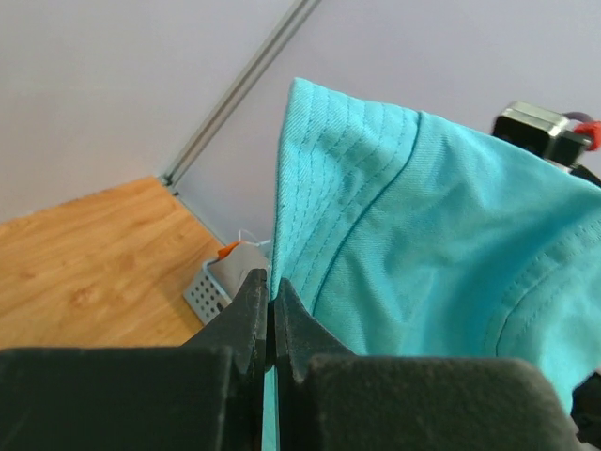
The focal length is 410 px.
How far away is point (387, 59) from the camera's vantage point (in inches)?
30.64

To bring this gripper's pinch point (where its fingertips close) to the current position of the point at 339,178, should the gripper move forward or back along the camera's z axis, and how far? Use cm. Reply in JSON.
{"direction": "forward", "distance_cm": 1.9}

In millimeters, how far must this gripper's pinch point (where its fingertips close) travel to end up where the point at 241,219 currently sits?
812

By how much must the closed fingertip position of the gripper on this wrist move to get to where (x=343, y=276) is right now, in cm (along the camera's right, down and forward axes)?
(2.9, 0.2, 2.9)

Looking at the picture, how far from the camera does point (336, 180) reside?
0.167 meters

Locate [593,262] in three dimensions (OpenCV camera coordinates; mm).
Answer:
(130, 17, 187)

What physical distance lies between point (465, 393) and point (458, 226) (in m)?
0.165

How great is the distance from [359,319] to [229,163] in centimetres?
77.9

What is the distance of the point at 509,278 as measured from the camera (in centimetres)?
19.1

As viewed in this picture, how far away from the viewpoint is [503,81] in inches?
29.29

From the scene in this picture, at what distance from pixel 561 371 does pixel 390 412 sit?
0.657 ft

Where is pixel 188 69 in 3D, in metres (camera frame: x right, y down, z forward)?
(-0.180, -0.248, 0.637)

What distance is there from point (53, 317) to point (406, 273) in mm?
485

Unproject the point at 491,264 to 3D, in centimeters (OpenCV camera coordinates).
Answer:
(8.8, 1.8, 19.4)

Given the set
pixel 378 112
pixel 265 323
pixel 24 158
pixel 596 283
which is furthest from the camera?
pixel 24 158

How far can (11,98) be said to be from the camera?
0.383m

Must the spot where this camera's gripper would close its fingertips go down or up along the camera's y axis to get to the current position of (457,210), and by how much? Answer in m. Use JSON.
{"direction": "up", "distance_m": 0.026}

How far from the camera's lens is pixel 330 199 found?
16.8 centimetres

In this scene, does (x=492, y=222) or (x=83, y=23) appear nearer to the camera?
(x=492, y=222)

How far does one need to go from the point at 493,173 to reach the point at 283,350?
14.8cm

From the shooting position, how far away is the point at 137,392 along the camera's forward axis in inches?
1.22

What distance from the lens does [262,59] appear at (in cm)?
81.4

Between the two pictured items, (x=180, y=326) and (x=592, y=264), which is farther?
(x=180, y=326)

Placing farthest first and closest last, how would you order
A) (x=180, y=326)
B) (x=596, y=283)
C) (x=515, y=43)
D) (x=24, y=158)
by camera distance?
1. (x=515, y=43)
2. (x=180, y=326)
3. (x=24, y=158)
4. (x=596, y=283)

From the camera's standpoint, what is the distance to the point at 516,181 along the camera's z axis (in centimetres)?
18.8

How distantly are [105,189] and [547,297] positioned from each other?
0.725 meters

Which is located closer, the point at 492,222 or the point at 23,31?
the point at 492,222
